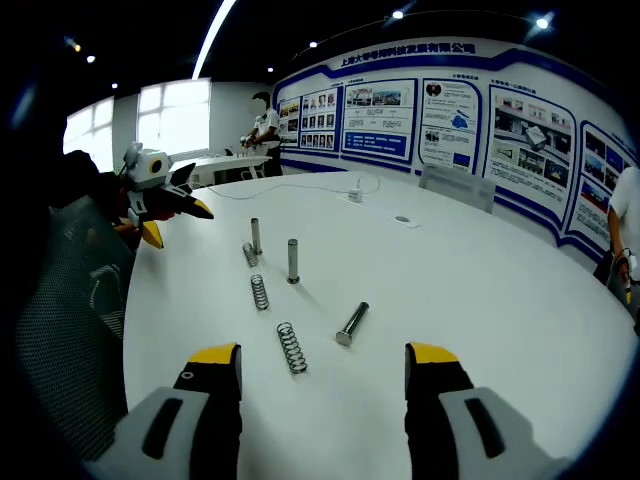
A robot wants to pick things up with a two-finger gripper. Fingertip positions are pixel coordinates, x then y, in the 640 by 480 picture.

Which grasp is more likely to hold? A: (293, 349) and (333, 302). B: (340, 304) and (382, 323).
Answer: B

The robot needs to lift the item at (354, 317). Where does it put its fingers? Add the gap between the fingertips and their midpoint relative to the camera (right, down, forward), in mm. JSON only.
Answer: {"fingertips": [[341, 317], [368, 330]], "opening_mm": 33, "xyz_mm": [32, 80, 208]}

